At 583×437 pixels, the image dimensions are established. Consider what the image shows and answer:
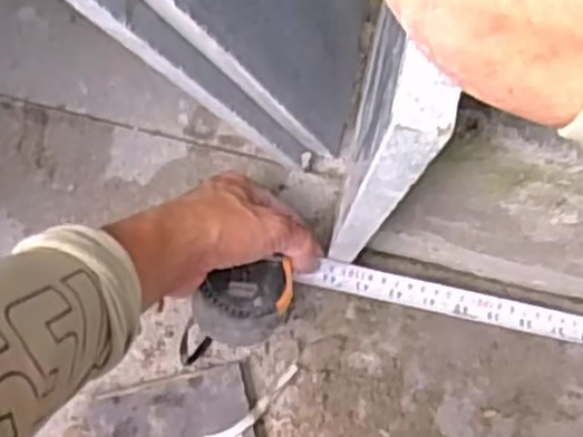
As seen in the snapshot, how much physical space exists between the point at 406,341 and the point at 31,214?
0.986ft

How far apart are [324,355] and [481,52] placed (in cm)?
43.4

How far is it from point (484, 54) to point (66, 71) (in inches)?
19.79

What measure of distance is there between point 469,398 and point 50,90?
400mm

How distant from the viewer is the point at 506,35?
206 mm

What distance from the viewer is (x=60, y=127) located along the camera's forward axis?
65.4 cm

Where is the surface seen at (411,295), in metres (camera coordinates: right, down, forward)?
(0.090, 0.058, 0.609)

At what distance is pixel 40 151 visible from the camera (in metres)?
0.651

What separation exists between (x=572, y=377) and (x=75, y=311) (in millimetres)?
402

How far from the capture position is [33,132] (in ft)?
2.144

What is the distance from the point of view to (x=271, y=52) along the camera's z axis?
50.4cm

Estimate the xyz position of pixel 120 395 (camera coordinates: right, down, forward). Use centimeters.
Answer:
(-12.5, 13.1, 61.1)

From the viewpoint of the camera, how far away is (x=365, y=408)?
614 mm

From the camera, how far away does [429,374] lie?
24.37 inches

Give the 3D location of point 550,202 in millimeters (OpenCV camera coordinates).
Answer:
(116, -7, 364)

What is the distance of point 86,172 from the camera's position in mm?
648

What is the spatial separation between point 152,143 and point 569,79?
1.560ft

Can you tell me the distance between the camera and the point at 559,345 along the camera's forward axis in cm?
62.2
